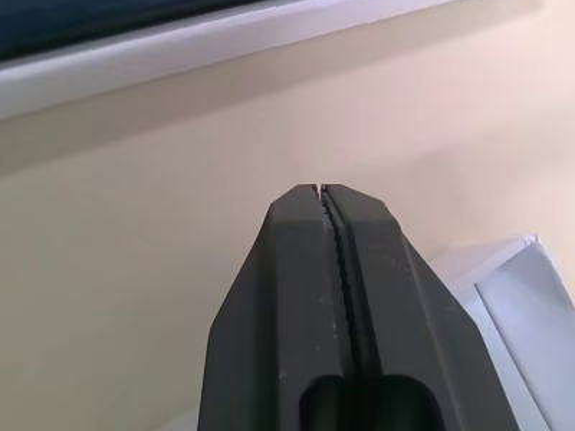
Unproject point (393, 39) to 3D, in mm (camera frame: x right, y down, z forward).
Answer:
(30, -50, 159)

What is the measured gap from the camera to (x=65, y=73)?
113mm

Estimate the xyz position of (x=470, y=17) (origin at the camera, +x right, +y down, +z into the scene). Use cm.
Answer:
(5.7, -6.1, 17.2)

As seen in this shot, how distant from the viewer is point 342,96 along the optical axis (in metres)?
0.15

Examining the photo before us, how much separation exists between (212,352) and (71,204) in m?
0.07

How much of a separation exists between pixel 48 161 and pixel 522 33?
0.15 metres

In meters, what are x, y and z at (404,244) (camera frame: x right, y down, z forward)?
(0.015, 0.004, 0.075)

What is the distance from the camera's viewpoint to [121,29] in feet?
0.37

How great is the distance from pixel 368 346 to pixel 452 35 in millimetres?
132

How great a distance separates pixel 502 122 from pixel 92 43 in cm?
12.0

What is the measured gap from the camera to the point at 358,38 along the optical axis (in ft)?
0.51

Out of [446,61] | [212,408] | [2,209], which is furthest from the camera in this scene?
[446,61]

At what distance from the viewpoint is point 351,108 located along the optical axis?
153 millimetres

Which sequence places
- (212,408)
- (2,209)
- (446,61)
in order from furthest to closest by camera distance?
(446,61)
(2,209)
(212,408)

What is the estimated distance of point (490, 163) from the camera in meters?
0.17

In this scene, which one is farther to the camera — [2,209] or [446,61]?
[446,61]

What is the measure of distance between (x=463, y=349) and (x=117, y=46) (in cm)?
8.8

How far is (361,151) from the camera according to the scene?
5.99 inches

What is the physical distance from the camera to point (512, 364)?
14.6 centimetres

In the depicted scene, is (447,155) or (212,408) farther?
(447,155)

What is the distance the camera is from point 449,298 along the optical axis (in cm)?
7.0

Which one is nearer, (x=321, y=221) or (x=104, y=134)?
(x=321, y=221)
